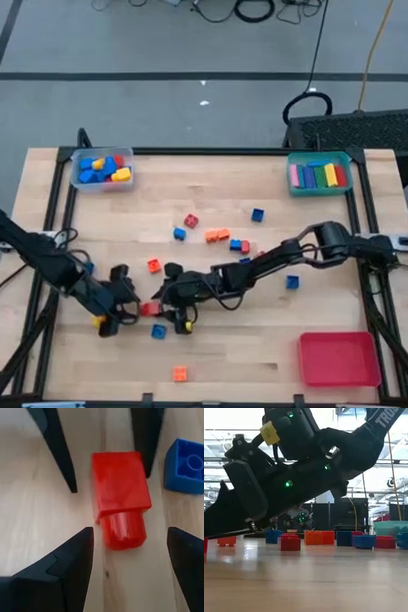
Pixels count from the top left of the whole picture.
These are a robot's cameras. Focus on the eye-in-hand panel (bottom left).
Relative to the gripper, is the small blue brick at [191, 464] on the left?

no

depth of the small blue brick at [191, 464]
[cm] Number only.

14.7

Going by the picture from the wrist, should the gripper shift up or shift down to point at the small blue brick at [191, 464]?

up

